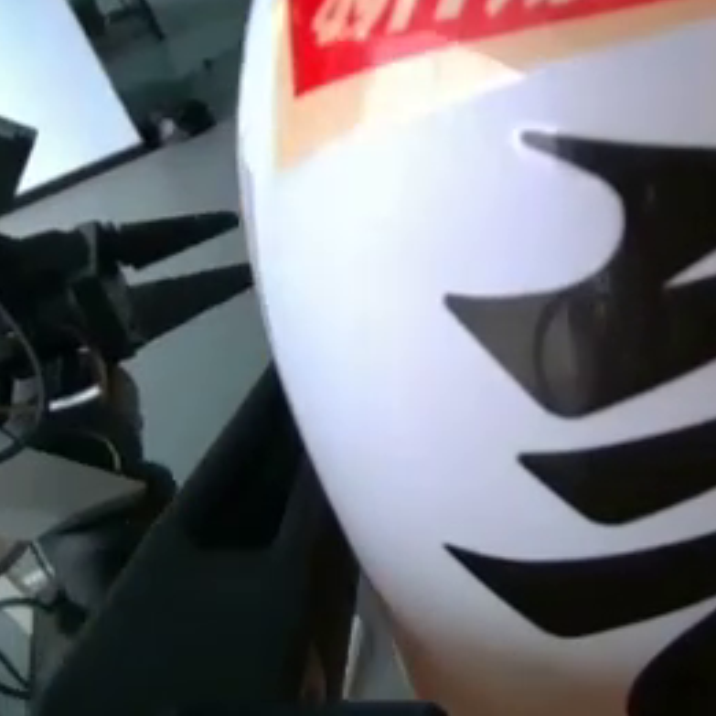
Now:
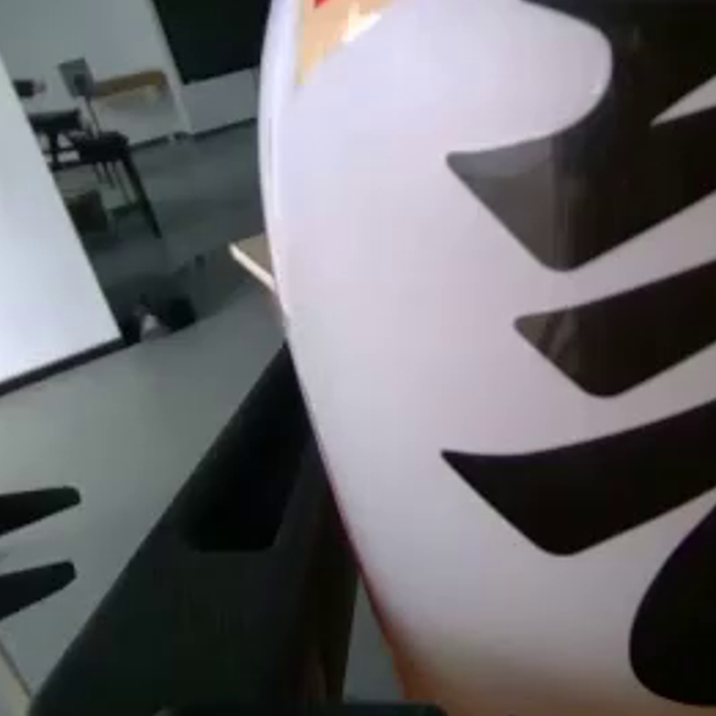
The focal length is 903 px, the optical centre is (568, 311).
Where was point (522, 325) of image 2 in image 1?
moved
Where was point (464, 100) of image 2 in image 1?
moved
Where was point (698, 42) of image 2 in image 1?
moved
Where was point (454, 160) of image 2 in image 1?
moved
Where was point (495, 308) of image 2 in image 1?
moved
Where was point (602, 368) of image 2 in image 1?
moved
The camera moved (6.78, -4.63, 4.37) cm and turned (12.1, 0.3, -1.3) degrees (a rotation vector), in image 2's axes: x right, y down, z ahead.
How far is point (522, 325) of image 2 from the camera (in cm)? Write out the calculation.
In image 1: it moved, so can't triangulate
Depth by eye ~ 6.2 cm
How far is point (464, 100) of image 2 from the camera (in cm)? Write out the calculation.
In image 1: it moved, so can't triangulate
Depth by eye ~ 5.8 cm
